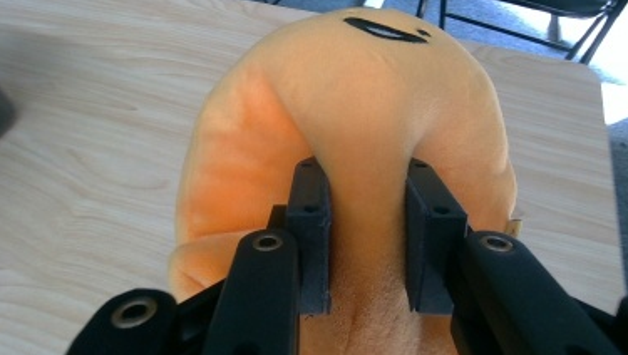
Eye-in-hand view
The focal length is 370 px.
larger camera distance the surface at (494, 238) or the orange plush toy @ (372, 104):
The orange plush toy @ (372, 104)
est. distance the surface at (168, 146) to the orange plush toy @ (372, 104):
246 mm
the surface at (476, 191) distance to camera:
119 mm
closer to camera (the surface at (168, 146) vs the surface at (57, 253)):
The surface at (57, 253)
depth of the surface at (618, 113):
1100 mm
the surface at (391, 241) vs the surface at (476, 154) closest:
The surface at (391, 241)
3D dist the surface at (57, 253) to the surface at (494, 238):
280 mm
